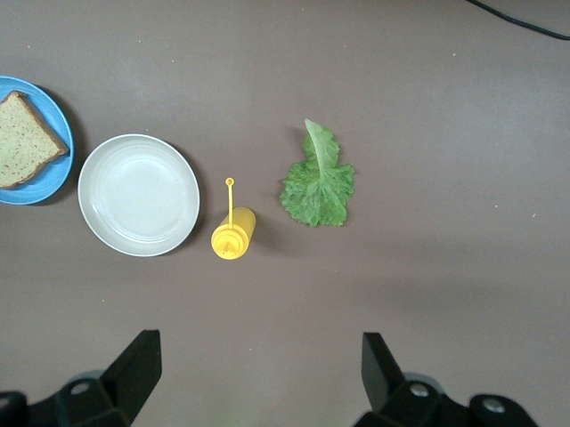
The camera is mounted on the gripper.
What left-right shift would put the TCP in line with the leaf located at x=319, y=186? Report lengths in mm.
right by 65
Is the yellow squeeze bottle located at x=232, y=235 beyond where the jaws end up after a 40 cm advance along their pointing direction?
No
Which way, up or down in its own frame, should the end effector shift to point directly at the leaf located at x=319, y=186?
up
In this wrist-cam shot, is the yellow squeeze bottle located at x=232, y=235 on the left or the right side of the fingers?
left
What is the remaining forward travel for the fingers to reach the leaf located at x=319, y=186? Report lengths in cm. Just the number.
38.9
